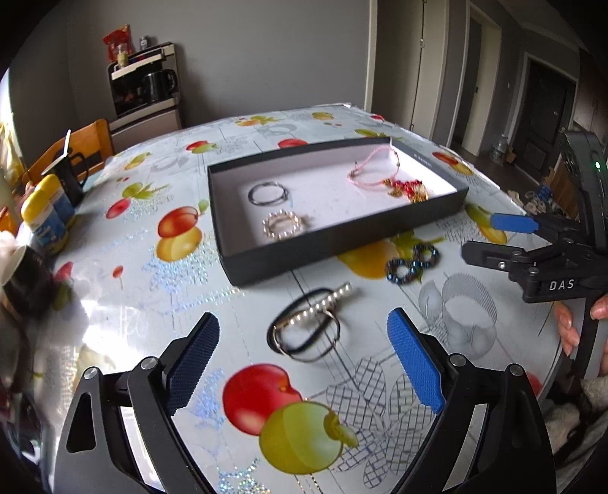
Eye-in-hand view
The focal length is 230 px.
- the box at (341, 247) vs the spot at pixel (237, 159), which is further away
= spot at pixel (237, 159)
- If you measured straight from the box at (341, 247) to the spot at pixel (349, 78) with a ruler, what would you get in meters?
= 1.672
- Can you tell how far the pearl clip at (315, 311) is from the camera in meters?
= 0.171
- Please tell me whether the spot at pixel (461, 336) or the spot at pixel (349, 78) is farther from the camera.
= spot at pixel (349, 78)
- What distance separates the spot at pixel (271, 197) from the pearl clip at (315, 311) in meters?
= 0.164
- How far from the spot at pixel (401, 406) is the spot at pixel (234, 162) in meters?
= 0.314
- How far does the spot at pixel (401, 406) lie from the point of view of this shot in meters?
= 0.124
